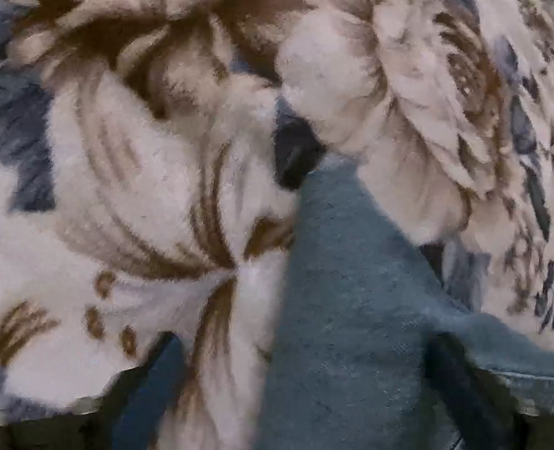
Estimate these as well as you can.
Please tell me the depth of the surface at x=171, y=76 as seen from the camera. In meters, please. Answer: 0.123 meters, roughly.
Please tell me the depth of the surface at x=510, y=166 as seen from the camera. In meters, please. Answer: 0.192 meters, roughly.
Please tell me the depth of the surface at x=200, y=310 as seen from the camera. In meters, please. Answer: 0.124 meters, roughly.
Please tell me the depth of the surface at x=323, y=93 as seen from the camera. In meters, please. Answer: 0.145 meters, roughly.
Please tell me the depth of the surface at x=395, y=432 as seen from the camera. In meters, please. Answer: 0.100 meters, roughly.
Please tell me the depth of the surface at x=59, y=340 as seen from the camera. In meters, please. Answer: 0.102 meters, roughly.
